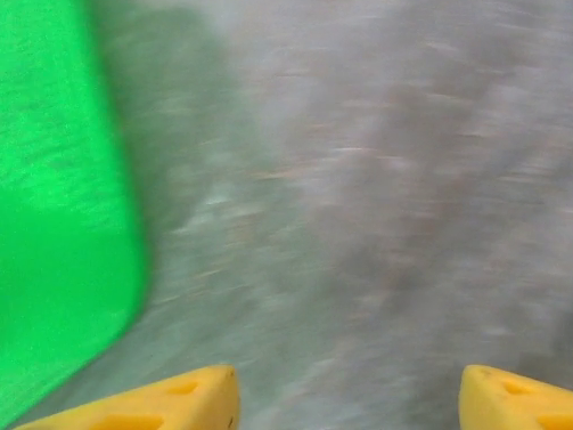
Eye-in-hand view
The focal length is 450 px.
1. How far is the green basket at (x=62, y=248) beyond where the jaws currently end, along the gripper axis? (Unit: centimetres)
7.2
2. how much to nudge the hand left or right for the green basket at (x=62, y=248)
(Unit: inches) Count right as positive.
-4.1
